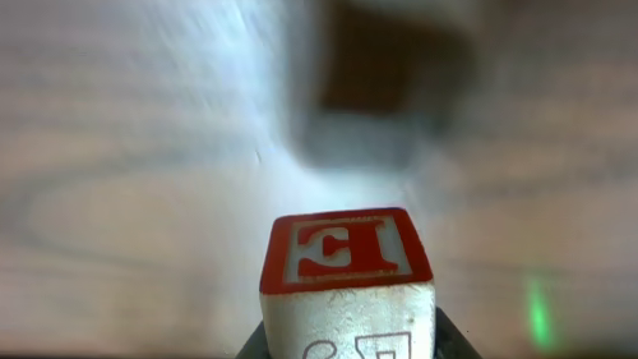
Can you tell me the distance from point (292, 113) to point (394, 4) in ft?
0.108

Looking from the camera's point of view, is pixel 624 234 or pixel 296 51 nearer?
pixel 296 51

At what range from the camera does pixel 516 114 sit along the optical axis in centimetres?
9.1

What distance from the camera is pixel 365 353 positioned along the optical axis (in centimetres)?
7.2

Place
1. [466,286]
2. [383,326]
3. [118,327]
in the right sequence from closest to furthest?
[383,326] < [466,286] < [118,327]

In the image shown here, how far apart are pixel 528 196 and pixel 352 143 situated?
0.179ft

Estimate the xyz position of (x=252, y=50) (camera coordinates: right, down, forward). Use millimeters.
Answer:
(-13, -25, 82)

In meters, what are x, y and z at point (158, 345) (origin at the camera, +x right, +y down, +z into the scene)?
(-0.096, 0.100, 0.250)

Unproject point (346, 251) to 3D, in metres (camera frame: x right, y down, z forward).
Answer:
(0.005, 0.013, 0.077)

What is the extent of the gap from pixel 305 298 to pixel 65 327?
219mm

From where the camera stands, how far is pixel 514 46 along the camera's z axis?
0.077 metres

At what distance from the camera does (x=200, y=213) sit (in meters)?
0.130

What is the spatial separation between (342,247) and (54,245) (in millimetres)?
124

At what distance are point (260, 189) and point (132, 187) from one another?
1.45 inches

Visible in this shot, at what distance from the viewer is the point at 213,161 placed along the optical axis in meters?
0.110

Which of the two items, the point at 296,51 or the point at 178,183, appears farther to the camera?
the point at 178,183

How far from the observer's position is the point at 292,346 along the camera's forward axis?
2.83 inches

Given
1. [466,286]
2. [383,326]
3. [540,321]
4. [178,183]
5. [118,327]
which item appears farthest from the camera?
[118,327]

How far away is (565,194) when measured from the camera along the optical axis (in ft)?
0.370

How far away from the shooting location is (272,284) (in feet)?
0.235

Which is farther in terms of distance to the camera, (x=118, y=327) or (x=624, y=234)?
(x=118, y=327)

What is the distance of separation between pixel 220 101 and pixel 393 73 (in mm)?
38

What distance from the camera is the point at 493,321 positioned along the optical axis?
0.643 feet
